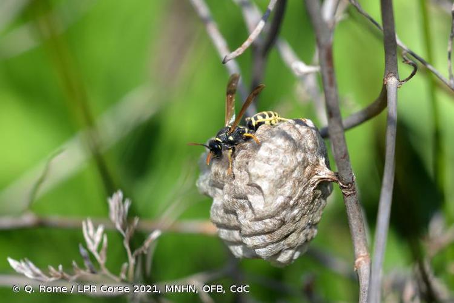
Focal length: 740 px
I'd like to know the width of the wasp nest at pixel x=271, y=191. I need it in cm.
2.6 centimetres
Tell me how far into the scene the paper wasp sits, measured from the camera. I need it in cm.
13.7 centimetres
Now find how far the dry twig at pixel x=95, y=249 is from the wasp nest at pixel x=271, y=191. I need it in cm.
3.8 centimetres
